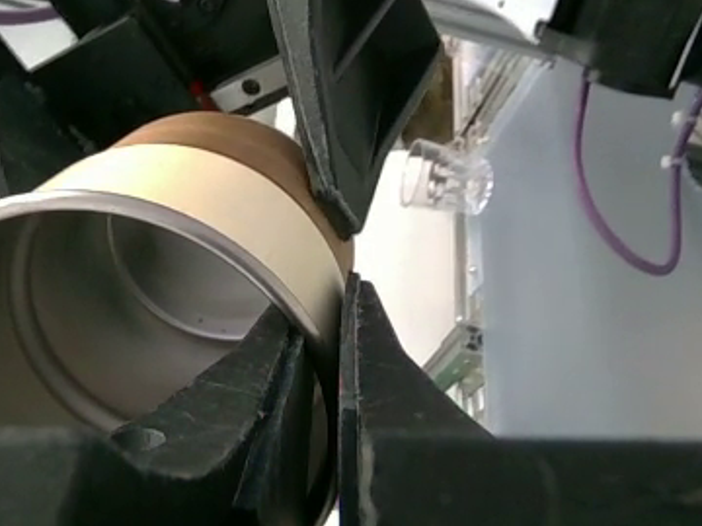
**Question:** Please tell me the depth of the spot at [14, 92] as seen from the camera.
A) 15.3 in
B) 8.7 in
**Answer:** B) 8.7 in

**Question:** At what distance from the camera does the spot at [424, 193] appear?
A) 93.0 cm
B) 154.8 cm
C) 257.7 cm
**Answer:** A) 93.0 cm

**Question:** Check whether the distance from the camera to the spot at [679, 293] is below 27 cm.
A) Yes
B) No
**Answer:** B) No

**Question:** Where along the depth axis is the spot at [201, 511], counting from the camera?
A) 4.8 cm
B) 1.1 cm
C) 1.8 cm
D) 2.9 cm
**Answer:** A) 4.8 cm

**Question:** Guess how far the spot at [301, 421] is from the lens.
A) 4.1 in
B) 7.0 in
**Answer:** A) 4.1 in

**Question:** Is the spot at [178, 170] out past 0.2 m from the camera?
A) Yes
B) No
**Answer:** B) No

